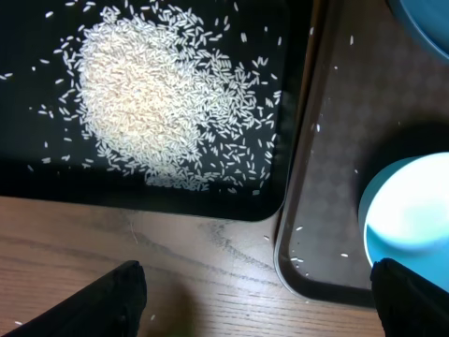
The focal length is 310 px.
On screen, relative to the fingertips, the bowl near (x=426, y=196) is higher.
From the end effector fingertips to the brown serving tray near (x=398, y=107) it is 22 centimetres.
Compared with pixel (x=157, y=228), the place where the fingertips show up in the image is lower.
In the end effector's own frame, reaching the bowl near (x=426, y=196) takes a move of 15 centimetres right, 7 centimetres down and 16 centimetres forward.
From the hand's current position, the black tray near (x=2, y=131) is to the left.
